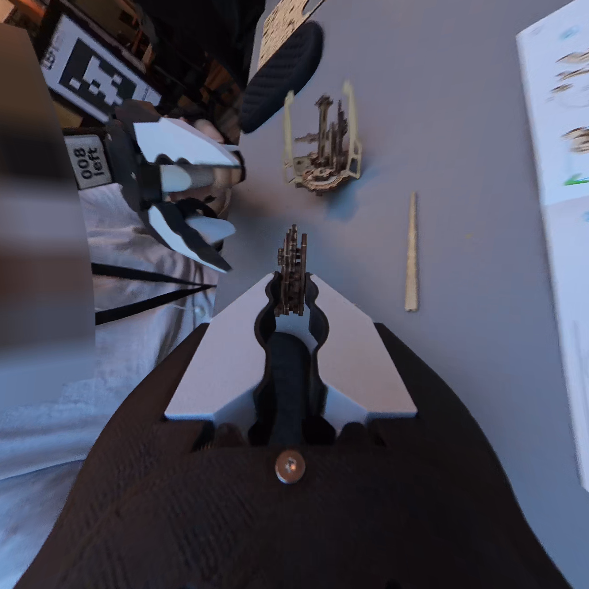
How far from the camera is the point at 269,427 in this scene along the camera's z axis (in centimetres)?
22.2

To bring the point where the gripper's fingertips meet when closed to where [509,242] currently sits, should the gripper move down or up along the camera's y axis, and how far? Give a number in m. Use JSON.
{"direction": "up", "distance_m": 0.021}

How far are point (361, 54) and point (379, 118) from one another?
124 millimetres

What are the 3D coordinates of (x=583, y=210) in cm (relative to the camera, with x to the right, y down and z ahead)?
(16.4, -4.8, 14.0)

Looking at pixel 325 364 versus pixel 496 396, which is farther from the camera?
pixel 496 396

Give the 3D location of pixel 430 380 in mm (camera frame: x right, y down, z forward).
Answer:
(40, 25, 72)

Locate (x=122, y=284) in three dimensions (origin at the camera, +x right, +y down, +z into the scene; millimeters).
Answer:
(-226, -13, 326)

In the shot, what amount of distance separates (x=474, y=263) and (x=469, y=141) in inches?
3.99

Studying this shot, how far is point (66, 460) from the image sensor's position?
0.770 feet

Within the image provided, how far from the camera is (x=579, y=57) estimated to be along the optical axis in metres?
0.159

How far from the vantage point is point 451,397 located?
2.67 inches

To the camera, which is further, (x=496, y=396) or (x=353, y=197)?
(x=353, y=197)

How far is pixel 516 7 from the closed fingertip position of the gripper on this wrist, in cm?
28.1

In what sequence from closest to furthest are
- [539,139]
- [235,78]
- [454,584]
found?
[454,584] → [539,139] → [235,78]

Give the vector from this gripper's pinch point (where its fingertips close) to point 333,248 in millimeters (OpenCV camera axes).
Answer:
(42, -34, 101)

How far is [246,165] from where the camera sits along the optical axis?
43.4 cm

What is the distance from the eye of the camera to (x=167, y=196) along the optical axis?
23.6 cm

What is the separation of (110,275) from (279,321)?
234 mm

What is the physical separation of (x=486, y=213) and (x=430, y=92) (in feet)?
0.463

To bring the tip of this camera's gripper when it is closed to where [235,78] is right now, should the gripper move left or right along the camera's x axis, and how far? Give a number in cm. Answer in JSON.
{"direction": "left", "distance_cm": 25.7}

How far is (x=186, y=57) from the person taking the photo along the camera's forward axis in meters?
1.994

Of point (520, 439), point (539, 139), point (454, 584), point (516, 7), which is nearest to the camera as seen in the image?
point (454, 584)

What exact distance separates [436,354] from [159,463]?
0.172 meters

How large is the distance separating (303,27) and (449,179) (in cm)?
39.9

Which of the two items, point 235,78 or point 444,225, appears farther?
point 235,78

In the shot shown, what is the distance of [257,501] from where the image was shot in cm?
4.5

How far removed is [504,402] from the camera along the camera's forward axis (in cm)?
14.2
